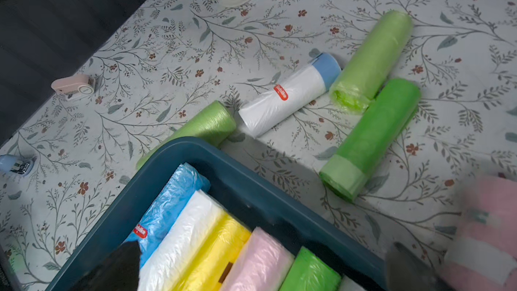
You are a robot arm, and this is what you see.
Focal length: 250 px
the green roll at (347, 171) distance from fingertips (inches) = 7.4
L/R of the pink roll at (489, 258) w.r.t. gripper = right
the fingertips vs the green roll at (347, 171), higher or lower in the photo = lower
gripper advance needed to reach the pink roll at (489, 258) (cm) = 6.8
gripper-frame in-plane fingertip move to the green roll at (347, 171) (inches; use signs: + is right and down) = [3.4, 3.0]
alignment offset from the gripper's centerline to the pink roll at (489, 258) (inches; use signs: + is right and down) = [7.1, 3.8]
